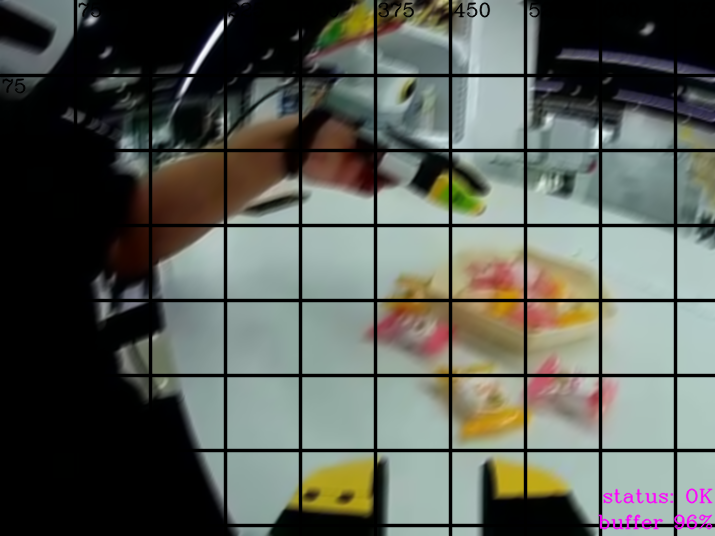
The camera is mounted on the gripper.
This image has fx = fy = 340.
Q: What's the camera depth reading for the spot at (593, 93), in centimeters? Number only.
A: 461.1
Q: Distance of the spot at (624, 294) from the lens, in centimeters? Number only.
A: 36.4
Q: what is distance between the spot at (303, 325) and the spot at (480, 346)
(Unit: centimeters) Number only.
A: 17.4
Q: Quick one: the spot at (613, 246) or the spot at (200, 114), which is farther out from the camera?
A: spot at (200, 114)
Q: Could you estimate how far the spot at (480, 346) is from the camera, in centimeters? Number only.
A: 29.0
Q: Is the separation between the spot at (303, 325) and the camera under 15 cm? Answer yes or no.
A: No
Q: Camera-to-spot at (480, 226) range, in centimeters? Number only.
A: 63.8
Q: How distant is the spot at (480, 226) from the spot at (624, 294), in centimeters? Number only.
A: 32.2
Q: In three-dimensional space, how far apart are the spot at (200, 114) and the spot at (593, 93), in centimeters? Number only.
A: 747.3
